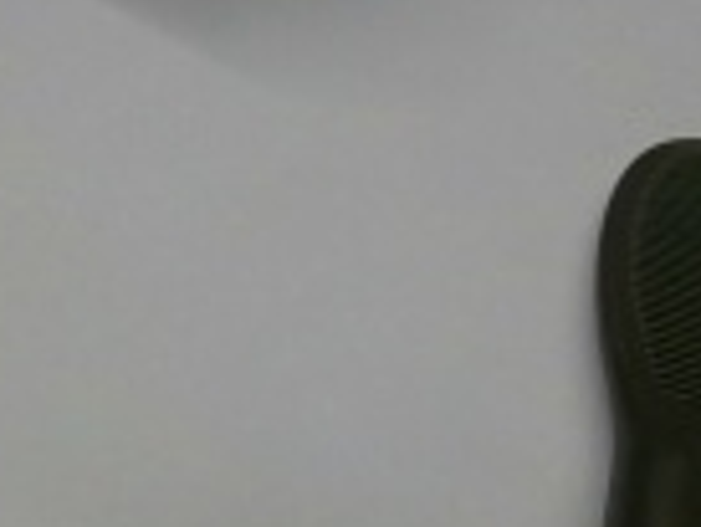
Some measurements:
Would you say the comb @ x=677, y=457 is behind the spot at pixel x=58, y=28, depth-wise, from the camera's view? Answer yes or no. No.
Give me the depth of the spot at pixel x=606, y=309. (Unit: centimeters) I'd estimate 23.1 cm.
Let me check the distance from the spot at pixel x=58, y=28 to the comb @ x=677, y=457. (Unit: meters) ~0.215 m
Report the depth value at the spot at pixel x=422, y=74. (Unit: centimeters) It's about 31.0 cm away.
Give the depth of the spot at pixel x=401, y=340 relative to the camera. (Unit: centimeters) The spot at pixel x=401, y=340 sits about 23.0 cm away.
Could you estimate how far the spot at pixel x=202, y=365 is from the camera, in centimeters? Estimated at 22.3 cm.
